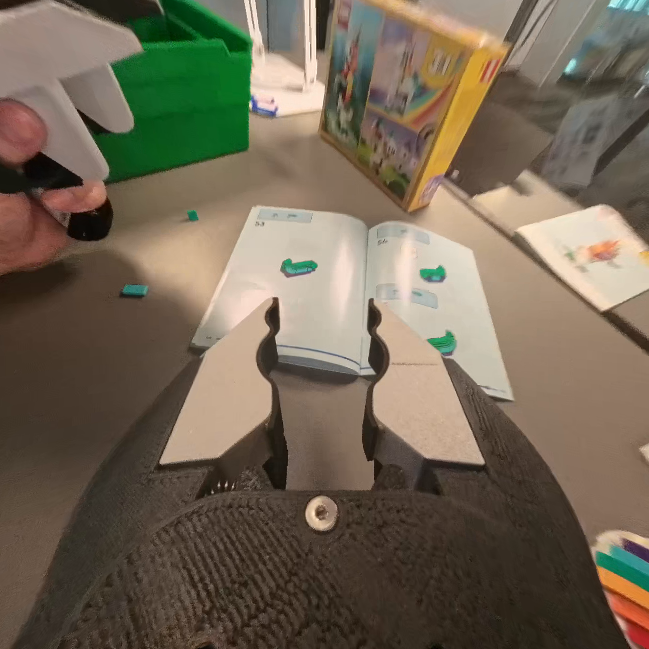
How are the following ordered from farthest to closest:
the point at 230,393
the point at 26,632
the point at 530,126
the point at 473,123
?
the point at 473,123 > the point at 530,126 > the point at 230,393 > the point at 26,632

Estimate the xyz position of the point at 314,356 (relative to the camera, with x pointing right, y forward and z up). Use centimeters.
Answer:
(-0.7, 19.9, -2.3)

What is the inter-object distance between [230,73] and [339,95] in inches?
5.28

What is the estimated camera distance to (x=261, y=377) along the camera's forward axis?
0.280 feet

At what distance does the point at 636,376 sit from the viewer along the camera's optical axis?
24.2cm

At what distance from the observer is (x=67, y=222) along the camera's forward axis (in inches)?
7.57

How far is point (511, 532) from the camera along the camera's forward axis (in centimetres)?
5.1

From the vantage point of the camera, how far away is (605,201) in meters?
2.09

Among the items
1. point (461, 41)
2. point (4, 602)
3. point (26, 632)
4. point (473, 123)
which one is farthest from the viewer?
point (473, 123)

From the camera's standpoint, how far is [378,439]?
0.234ft

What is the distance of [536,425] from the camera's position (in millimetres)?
204

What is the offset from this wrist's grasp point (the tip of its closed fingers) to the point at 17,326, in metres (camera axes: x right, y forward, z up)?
(-0.211, 0.035, -0.015)

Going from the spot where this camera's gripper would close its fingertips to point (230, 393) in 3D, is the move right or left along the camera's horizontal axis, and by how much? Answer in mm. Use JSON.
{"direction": "left", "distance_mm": 27}

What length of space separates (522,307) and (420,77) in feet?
0.77

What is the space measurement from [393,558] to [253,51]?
0.69 metres

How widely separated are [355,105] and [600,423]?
1.296 ft

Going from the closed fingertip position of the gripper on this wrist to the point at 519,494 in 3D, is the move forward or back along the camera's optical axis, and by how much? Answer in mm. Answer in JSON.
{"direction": "back", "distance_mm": 97}

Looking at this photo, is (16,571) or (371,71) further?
(371,71)

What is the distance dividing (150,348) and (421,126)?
31.1cm

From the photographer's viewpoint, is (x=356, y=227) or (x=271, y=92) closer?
(x=356, y=227)

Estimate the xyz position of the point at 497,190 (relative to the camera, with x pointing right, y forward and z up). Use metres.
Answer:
(0.245, 0.385, 0.189)

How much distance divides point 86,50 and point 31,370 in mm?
180

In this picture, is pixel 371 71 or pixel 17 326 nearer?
pixel 17 326

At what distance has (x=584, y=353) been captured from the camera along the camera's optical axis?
0.25m

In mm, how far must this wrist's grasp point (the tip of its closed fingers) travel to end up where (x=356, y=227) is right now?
157

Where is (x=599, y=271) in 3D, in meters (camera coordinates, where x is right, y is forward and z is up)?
(0.316, 0.314, 0.061)

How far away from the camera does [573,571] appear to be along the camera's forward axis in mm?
46
